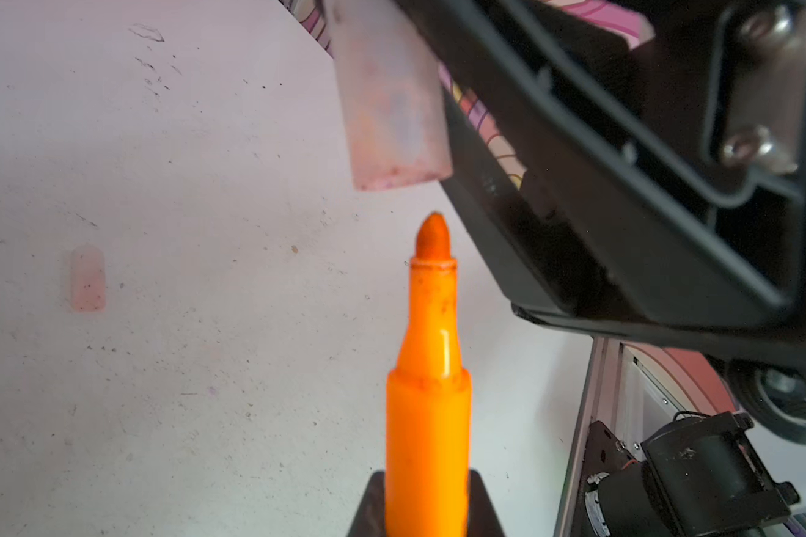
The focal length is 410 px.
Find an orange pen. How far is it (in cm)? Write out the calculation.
Position in the image: (429, 384)
Edge pixels: (387, 424), (468, 426)
Span in pixels = sqrt((468 - 387)**2 + (426 - 424)**2) = 81 px
True span ~ 1.4 cm
Depth = focal length * true span / span in pixels = 410 * 1.4 / 81 = 7.1 cm
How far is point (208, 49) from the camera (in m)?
0.465
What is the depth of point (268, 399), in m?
0.276
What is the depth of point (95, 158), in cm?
30.4
